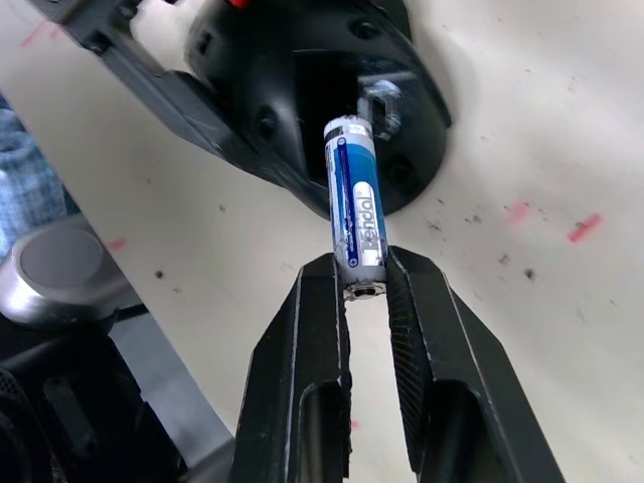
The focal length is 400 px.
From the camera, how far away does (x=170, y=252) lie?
0.540ft

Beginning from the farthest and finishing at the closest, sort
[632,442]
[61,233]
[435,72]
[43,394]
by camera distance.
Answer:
[61,233], [43,394], [435,72], [632,442]

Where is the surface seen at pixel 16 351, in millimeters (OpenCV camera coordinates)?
(-224, 82, 289)

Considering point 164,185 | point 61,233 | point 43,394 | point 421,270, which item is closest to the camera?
point 421,270

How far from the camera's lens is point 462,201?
134 millimetres

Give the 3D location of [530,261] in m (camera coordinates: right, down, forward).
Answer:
(0.069, 0.007, 0.127)

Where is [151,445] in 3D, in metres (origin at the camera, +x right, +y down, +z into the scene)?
(-0.121, 0.147, 0.281)

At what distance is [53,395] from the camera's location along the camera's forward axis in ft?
0.892

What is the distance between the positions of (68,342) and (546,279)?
333 millimetres

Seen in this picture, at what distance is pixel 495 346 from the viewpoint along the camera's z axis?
0.215 ft

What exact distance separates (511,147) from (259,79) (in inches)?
3.45

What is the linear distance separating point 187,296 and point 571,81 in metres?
0.160

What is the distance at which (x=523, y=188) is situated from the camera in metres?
0.129

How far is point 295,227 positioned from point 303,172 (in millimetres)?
23

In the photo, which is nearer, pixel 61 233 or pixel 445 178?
pixel 445 178

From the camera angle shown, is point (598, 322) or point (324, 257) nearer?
point (324, 257)

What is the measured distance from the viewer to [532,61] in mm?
132

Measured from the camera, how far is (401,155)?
0.432ft

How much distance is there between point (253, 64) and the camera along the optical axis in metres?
0.130

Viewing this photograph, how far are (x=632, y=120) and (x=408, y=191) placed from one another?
73mm

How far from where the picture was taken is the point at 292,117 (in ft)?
0.417

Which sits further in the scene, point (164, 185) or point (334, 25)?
point (164, 185)

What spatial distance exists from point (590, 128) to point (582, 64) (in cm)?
2.2
